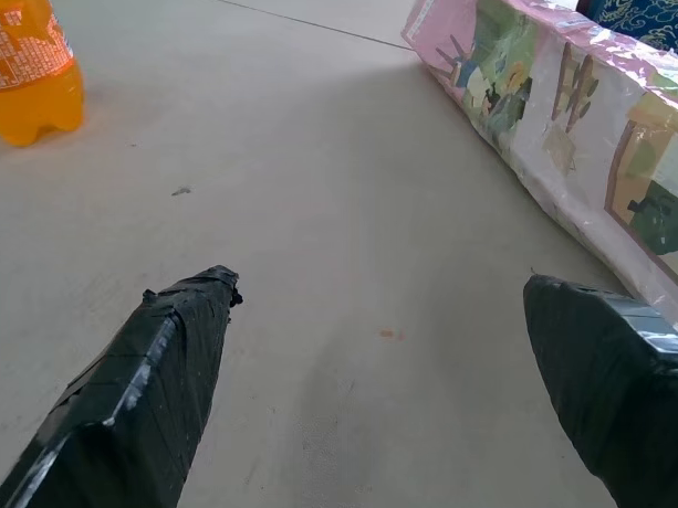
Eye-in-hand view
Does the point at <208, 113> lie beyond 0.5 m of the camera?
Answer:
No
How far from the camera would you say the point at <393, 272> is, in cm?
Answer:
16.8 cm
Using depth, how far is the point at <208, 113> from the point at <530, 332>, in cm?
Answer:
21.4 cm
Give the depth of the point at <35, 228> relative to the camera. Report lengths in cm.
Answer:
18.1 cm
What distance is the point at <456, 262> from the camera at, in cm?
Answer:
17.2 cm
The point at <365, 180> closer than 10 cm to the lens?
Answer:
No
